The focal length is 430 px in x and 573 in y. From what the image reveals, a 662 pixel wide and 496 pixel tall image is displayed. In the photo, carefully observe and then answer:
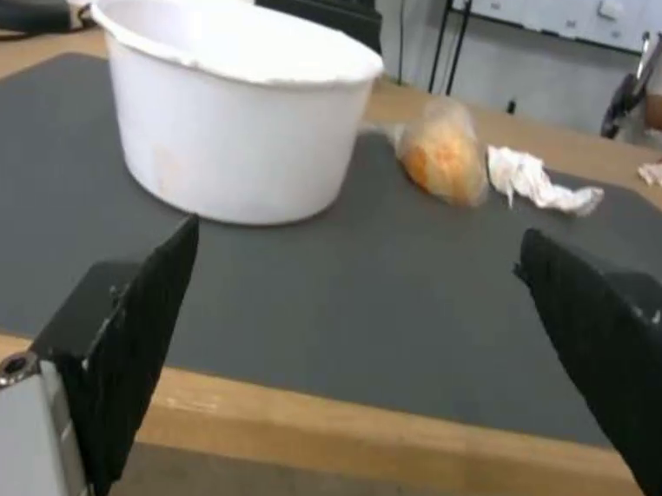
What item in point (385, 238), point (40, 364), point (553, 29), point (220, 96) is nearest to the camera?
point (40, 364)

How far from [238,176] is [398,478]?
16.7 centimetres

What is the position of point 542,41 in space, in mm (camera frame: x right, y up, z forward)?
(1460, 1071, 2891)

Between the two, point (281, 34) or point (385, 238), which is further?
point (281, 34)

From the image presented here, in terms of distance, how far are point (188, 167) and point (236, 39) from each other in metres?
0.186

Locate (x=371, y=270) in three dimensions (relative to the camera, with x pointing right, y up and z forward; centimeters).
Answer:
(2.8, -1.2, 29.6)

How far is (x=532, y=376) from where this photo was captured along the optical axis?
25.0 cm

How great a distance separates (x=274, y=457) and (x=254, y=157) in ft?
0.462

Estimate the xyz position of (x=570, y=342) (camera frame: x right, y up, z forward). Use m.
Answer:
(0.058, -0.017, 0.102)

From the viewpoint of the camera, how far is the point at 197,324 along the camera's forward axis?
22.1cm

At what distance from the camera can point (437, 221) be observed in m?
0.378

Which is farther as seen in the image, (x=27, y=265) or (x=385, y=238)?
(x=385, y=238)

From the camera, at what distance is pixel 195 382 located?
19.4 centimetres

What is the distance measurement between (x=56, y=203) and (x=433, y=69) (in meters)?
2.796

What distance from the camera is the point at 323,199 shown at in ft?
1.080

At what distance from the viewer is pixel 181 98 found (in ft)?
0.829

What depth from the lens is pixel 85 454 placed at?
3.07 inches

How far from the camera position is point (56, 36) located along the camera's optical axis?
54.4 cm

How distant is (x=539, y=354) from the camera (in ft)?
0.875

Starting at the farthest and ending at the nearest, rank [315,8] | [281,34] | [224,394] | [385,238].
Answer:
1. [315,8]
2. [281,34]
3. [385,238]
4. [224,394]

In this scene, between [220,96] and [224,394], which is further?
[220,96]

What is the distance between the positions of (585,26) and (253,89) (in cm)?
314.4
